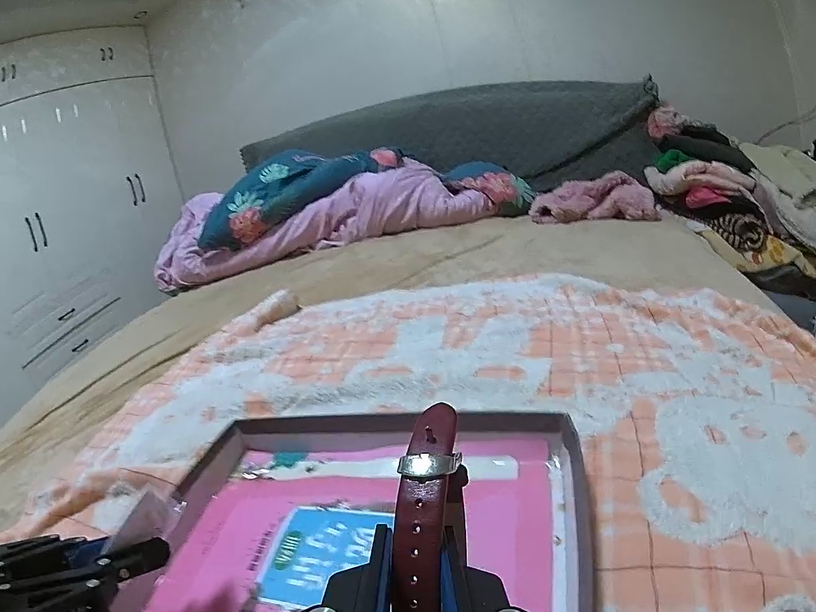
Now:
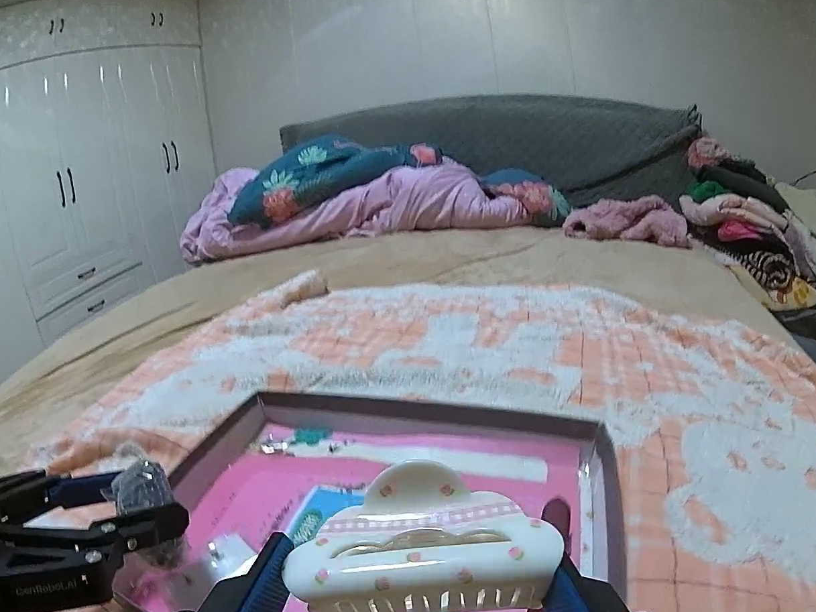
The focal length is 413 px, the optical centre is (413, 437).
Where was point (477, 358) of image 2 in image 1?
[445, 361]
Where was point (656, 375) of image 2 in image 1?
[627, 355]
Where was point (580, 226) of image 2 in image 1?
[546, 211]
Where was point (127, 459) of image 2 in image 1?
[119, 499]
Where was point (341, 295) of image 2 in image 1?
[313, 311]
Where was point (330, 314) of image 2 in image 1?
[302, 331]
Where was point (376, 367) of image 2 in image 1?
[347, 382]
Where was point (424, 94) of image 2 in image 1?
[379, 98]
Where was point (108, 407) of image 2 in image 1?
[98, 449]
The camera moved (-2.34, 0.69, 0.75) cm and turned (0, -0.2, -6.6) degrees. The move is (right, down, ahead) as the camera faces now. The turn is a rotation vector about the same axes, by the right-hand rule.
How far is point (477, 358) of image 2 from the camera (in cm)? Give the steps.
Match in image 1: (445, 361)
Lens distortion: small
With the camera's turn undone = (445, 361) rotated by (0, 0.2, 6.6) degrees = (455, 365)
Parallax in x = 455 - 477 = -22 px
Pixels from centre = 455 - 413 = 42 px
Depth = (focal length * move right - pixels from centre * move ahead) / parallax = (413 * (-2.34) - 42 * 0.75) / (-22) = (-966.42 - 31.5) / (-22) = -997.92 / (-22) = 45.4 cm
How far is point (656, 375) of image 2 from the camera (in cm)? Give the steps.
Match in image 1: (627, 355)
Lens distortion: too large to triangulate
Depth by eye ~ 40.1 cm
